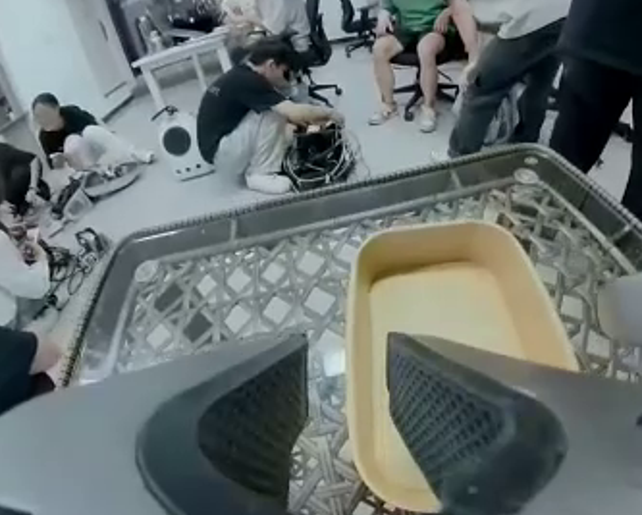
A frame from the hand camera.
Need depth of the spot at [126, 155] from the camera. In cm, please.
Answer: 193 cm, roughly.
Need depth of the spot at [270, 180] from the camera. In cm, please.
Answer: 143 cm, roughly.
Need depth of the spot at [322, 166] from the camera. In cm, please.
Answer: 135 cm, roughly.
Need depth of the spot at [571, 232] from the camera. In cm, please.
Answer: 25 cm, roughly.
Need depth of the spot at [157, 334] from the camera. In cm, please.
Answer: 29 cm, roughly.
Need depth of the spot at [305, 276] from the camera. In cm, please.
Answer: 30 cm, roughly.
How far away does the spot at [249, 118] sit from the point where this was shot in cm?
Answer: About 127 cm.
distance from the spot at [305, 276] to the spot at [322, 166] in cm?
Answer: 115 cm
